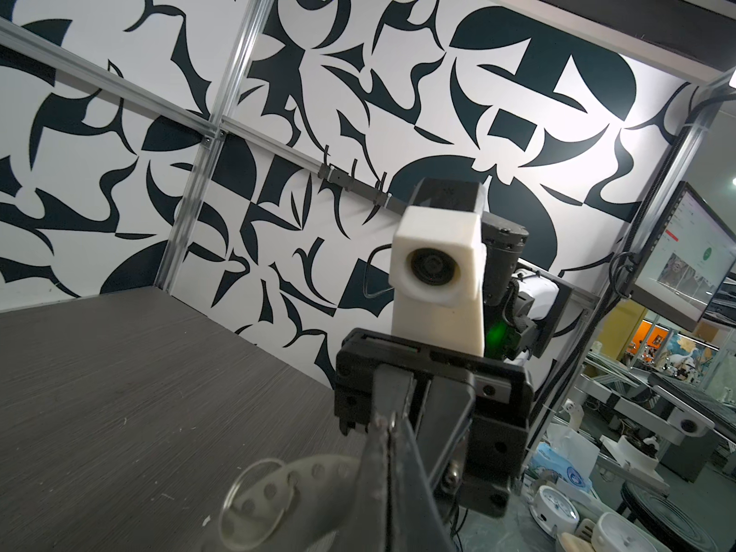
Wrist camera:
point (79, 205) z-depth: 64.0 cm
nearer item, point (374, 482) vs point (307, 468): point (374, 482)
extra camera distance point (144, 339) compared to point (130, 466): 22.1 cm
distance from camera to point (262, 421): 58.4 cm
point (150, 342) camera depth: 64.9 cm
